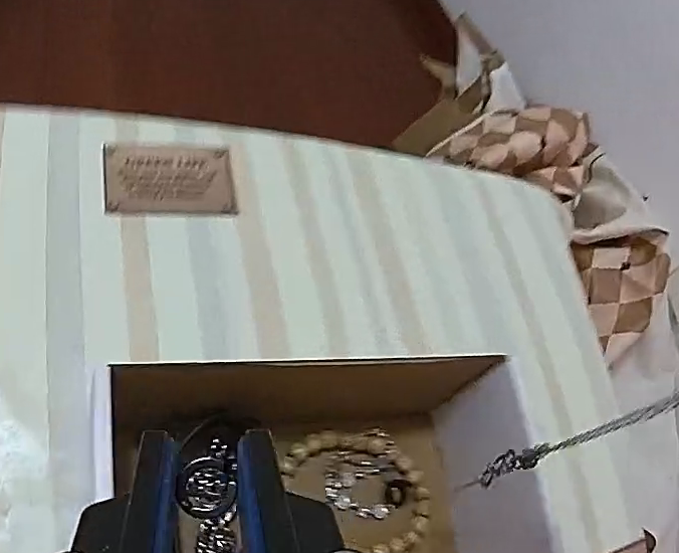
Camera distance of point (305, 302)?
About 32.6 centimeters.

I want to know how far point (9, 23) is from point (210, 508).
About 104.4 centimeters.

How far does the camera sit from point (211, 116)?
About 98.9 centimeters.

